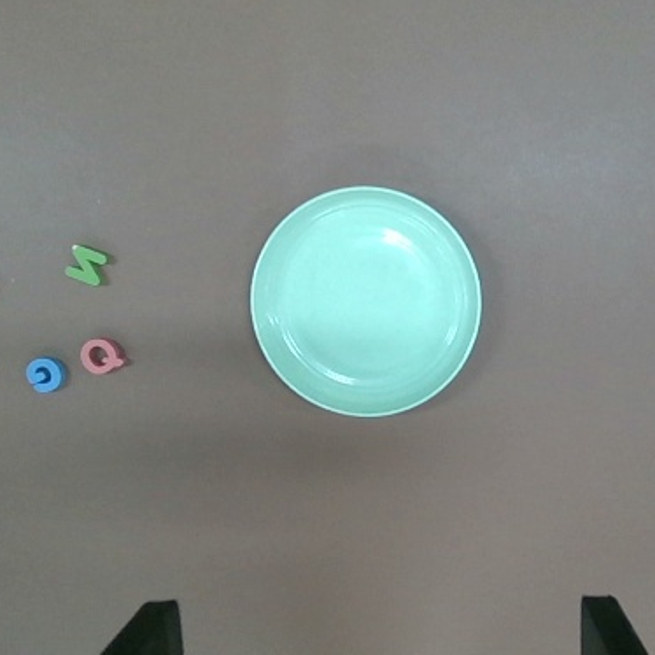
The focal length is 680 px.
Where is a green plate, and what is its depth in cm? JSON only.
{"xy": [365, 286], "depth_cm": 60.2}
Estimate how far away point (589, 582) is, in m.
0.651
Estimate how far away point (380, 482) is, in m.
0.636
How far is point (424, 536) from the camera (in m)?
0.645
